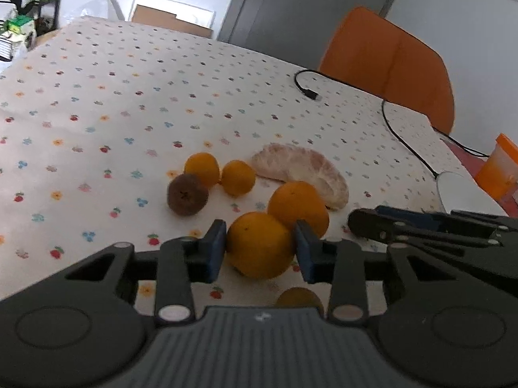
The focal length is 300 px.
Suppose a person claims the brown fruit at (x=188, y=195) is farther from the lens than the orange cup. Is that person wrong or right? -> wrong
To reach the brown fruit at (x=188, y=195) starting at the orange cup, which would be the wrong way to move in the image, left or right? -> right
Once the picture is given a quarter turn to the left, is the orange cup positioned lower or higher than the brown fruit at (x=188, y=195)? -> higher
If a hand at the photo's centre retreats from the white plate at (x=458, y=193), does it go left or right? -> left
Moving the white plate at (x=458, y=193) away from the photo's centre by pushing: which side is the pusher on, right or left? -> left
